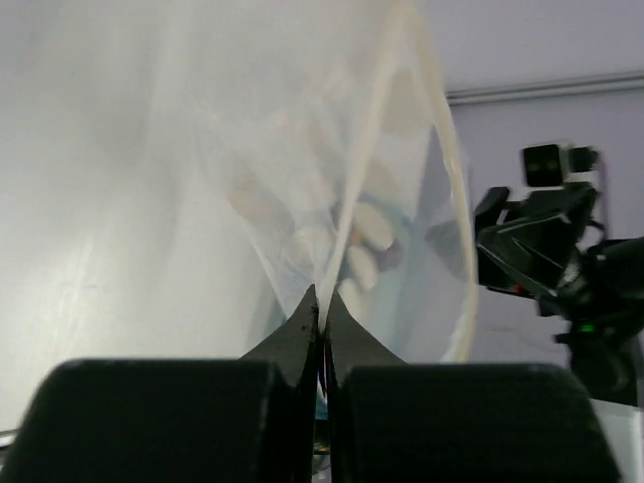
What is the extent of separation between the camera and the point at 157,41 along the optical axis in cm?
39.1

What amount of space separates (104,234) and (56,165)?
7.2 cm

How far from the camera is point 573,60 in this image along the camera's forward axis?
0.785 metres

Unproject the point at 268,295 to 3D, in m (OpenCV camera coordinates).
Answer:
(-0.080, 0.082, 0.561)

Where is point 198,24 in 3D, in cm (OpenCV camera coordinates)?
(-13.5, -22.9, 42.2)

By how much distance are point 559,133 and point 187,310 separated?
0.850 metres

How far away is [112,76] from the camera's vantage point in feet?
1.184

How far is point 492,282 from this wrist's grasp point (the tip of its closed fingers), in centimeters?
24.9

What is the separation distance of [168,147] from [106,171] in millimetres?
71

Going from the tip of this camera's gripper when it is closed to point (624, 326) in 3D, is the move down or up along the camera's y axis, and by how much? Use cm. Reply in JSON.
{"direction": "down", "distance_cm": 6.0}

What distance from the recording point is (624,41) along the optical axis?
27.83 inches

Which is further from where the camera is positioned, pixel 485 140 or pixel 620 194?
pixel 485 140

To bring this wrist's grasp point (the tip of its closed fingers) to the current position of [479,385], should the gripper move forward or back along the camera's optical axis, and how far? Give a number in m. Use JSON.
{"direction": "back", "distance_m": 0.118}

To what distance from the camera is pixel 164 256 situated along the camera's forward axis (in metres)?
0.425

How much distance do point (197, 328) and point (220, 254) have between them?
0.094 m

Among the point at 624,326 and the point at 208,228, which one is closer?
the point at 624,326

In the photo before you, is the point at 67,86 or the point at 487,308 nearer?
the point at 67,86

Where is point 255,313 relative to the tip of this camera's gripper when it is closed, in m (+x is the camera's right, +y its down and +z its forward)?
(-0.094, 0.087, 0.394)

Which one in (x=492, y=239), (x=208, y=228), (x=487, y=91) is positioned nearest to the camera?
(x=492, y=239)

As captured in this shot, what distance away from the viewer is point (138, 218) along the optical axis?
0.396 metres

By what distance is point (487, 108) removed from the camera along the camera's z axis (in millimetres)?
967

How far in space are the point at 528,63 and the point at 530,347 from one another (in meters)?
0.594

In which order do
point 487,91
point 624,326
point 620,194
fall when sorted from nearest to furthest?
point 624,326 → point 620,194 → point 487,91

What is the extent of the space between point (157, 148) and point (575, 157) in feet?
1.340

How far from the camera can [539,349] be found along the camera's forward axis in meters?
0.792

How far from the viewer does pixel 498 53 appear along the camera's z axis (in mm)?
809

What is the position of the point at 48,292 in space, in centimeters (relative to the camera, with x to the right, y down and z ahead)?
(-24.0, 4.8, 33.9)
